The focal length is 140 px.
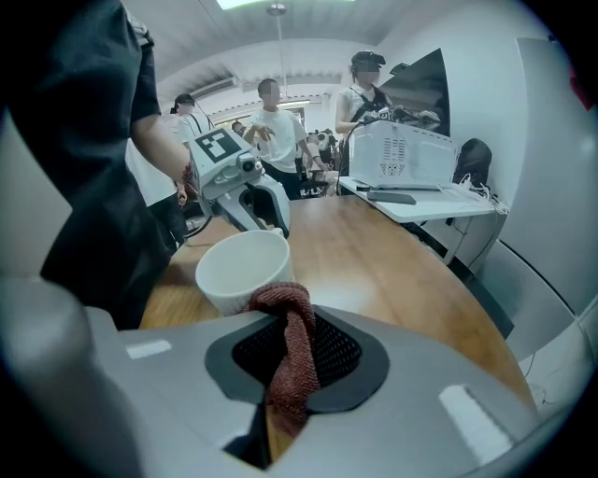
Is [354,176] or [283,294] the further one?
[354,176]

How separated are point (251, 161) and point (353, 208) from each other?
35.3 centimetres

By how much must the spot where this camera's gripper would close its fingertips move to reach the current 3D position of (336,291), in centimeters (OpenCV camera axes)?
(5.9, 2.4, 8.5)

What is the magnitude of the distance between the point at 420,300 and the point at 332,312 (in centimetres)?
16.3

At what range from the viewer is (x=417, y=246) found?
0.249 metres

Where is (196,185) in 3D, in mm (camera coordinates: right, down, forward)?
(-161, -82, 183)

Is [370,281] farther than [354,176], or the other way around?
[354,176]

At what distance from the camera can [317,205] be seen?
48.4cm

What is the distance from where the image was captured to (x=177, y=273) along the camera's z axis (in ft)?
0.792

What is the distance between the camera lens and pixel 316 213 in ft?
1.408

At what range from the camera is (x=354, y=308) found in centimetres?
16.5

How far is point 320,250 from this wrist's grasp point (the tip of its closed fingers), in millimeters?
176

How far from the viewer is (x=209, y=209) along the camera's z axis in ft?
0.659

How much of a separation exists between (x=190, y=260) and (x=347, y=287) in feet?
1.093

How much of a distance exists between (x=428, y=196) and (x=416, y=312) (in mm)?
544

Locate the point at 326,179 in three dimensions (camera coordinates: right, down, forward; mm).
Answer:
(452, -1001, 2292)

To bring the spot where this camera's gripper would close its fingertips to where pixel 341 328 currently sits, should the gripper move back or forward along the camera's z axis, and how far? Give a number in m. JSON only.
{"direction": "back", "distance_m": 0.033}

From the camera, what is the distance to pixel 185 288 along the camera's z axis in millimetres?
207

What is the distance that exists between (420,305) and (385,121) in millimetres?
552

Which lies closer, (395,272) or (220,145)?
(220,145)

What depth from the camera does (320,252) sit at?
269mm

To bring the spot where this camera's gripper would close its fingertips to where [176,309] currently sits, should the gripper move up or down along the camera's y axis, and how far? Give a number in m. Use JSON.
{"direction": "down", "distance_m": 0.063}

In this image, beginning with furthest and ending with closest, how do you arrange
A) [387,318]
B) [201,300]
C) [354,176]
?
[354,176]
[201,300]
[387,318]

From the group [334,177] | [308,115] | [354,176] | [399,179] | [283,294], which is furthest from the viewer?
[308,115]

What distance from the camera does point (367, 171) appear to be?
523mm

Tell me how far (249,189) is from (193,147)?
0.103 meters

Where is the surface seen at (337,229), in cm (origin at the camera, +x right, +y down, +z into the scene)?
(9.2, -2.1, 33.7)
